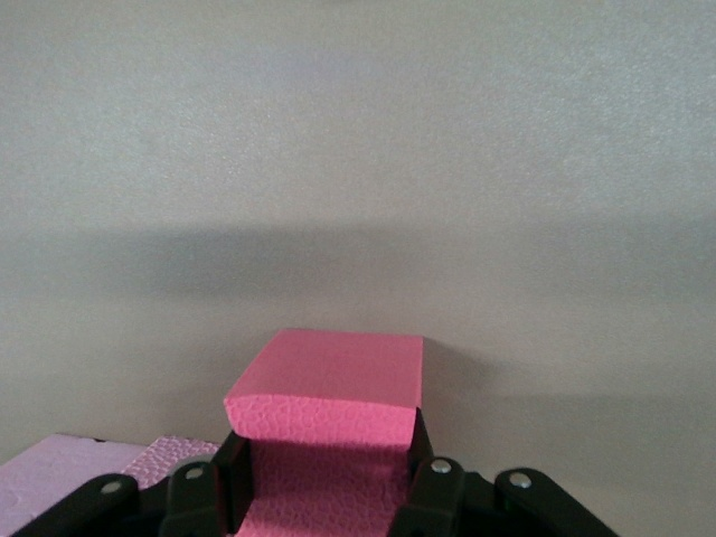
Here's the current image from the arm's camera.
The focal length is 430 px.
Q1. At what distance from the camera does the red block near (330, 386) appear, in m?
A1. approx. 0.133 m

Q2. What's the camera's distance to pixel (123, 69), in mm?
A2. approx. 178 mm

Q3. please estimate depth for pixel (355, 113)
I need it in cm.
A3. approx. 16.6 cm

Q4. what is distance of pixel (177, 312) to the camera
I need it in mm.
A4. approx. 195 mm

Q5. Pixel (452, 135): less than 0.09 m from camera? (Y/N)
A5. N

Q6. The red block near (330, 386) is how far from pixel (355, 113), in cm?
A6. approx. 10.2 cm

